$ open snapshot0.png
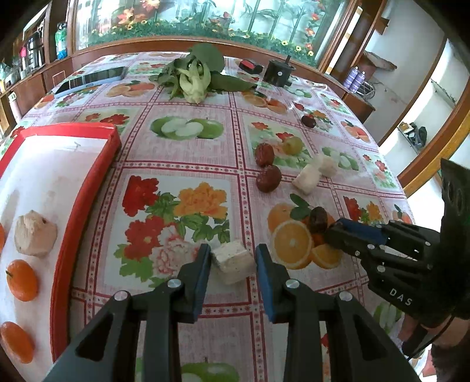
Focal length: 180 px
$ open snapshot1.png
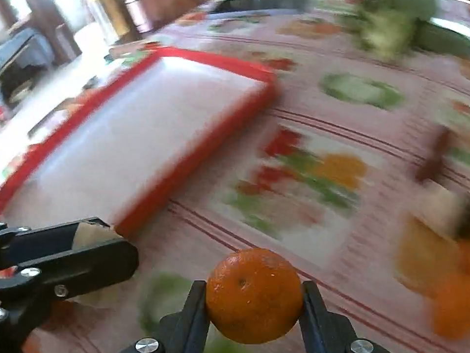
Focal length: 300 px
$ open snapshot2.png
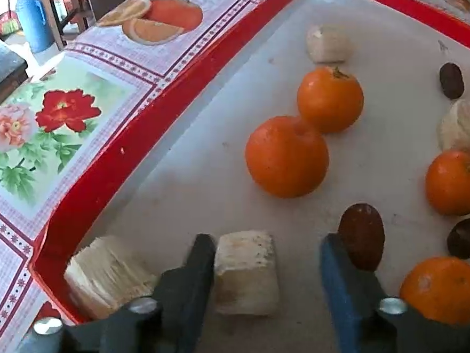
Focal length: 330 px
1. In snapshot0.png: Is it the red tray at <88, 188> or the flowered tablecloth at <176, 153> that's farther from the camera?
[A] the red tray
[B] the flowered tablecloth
B
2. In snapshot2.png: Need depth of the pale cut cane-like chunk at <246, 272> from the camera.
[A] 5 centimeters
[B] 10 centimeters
B
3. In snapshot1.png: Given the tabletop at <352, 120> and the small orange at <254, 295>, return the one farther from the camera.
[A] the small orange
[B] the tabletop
B
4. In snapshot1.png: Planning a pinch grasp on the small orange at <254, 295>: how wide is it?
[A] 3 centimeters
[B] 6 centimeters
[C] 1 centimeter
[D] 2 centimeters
A
